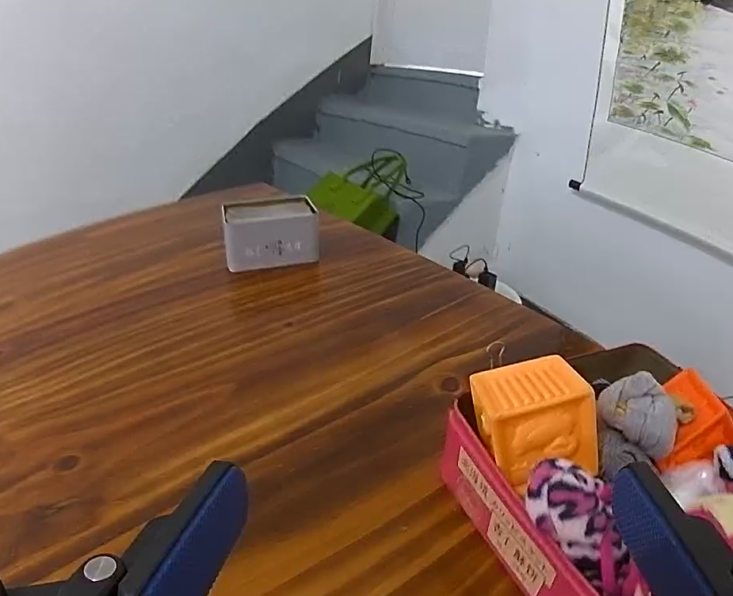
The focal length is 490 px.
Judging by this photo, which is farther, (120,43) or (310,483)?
(120,43)

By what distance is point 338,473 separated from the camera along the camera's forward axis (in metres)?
0.293

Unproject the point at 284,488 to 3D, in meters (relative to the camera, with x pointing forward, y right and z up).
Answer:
(0.280, -0.052, -0.115)

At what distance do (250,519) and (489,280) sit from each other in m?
1.176

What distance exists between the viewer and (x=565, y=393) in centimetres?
21.9

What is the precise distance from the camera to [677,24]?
2.910 feet

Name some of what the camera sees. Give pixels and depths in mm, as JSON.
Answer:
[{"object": "wooden table", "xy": [104, 407], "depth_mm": 337}, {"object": "grey sock", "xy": [639, 415], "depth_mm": 219}, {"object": "small grey tin", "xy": [271, 237], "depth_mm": 537}, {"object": "pink box", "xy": [524, 558], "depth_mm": 204}, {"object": "pink leopard-print sock", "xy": [568, 506], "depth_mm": 160}]

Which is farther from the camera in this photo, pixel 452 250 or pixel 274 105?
pixel 274 105

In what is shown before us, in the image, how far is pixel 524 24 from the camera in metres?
1.300

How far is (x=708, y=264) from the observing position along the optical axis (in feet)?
3.246

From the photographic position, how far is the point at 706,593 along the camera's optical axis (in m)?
0.052

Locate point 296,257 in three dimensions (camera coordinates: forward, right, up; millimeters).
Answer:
(558, -80, 46)

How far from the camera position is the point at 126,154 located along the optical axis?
65.81 inches

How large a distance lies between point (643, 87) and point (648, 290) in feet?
1.803

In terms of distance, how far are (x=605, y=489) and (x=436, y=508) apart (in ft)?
0.412

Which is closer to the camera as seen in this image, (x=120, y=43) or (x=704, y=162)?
(x=704, y=162)

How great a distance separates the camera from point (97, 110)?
152.9cm

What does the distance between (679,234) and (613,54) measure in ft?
1.689
